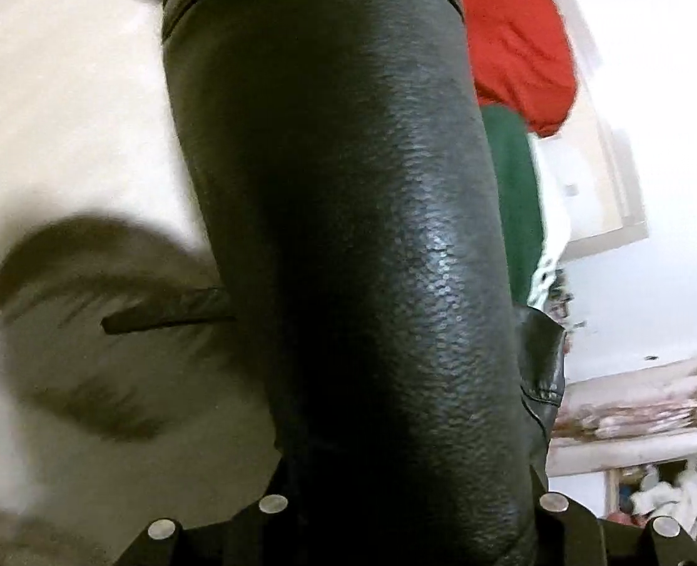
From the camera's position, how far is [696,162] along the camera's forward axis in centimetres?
134.6

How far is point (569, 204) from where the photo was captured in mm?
1742

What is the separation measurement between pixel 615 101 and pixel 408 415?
6.792 feet

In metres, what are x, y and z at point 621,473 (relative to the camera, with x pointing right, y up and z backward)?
(1.426, -0.990, -1.482)

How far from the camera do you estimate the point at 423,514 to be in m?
0.061

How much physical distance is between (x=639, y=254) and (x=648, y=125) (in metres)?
0.755

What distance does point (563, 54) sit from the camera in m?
1.174

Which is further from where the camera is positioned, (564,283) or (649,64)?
(564,283)

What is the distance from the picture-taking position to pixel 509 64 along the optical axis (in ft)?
3.308

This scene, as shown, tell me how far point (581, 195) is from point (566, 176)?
0.131m

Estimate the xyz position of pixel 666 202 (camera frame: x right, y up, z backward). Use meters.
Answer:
(1.661, 0.508, -1.528)

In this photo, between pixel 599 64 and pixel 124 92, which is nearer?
pixel 124 92

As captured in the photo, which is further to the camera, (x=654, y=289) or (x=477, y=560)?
(x=654, y=289)

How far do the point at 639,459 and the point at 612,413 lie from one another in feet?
1.021

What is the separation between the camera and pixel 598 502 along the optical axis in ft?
4.462

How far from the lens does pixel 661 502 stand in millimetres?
1287

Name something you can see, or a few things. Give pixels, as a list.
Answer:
- black leather garment (344, 280)
- pale bedding (32, 124)

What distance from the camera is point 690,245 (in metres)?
1.539
